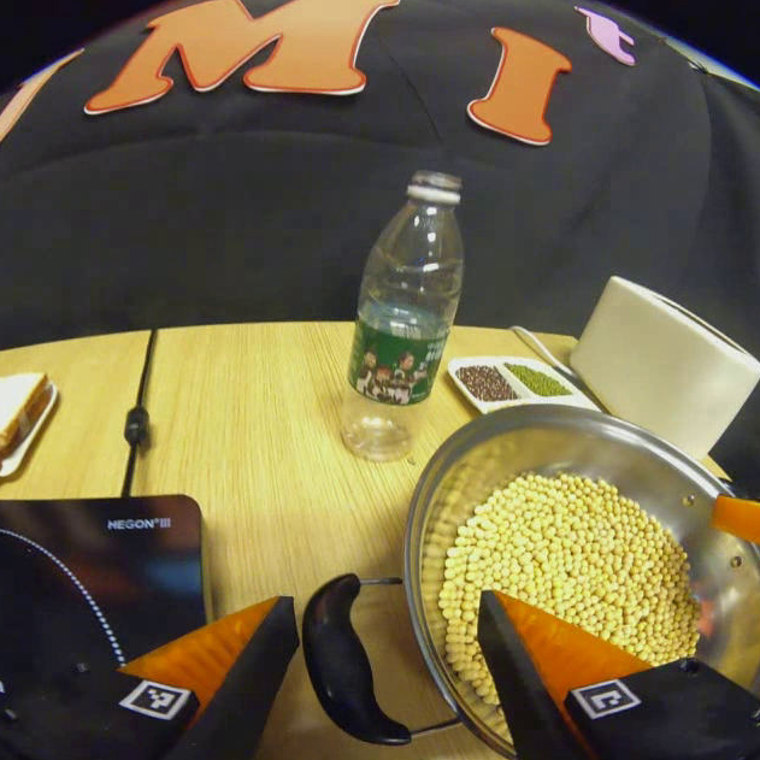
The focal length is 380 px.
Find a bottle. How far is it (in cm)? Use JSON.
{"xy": [413, 272], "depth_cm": 20.4}
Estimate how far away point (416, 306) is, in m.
0.217
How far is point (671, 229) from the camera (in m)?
0.402
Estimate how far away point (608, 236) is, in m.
0.422
